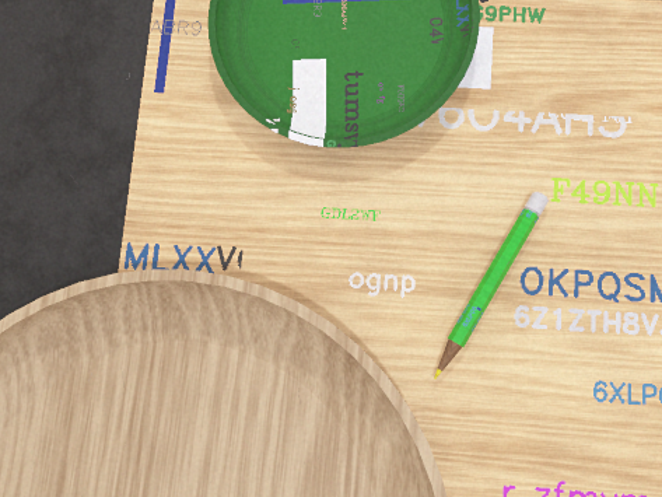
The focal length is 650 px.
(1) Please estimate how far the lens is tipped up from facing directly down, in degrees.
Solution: About 11 deg.
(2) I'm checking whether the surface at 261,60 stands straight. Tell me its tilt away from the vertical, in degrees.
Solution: About 89 deg.
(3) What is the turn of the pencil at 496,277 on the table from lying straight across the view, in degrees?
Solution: About 58 deg.
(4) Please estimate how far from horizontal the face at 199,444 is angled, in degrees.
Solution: About 0 deg.
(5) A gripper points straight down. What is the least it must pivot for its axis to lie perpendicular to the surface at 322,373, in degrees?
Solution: About 23 deg.
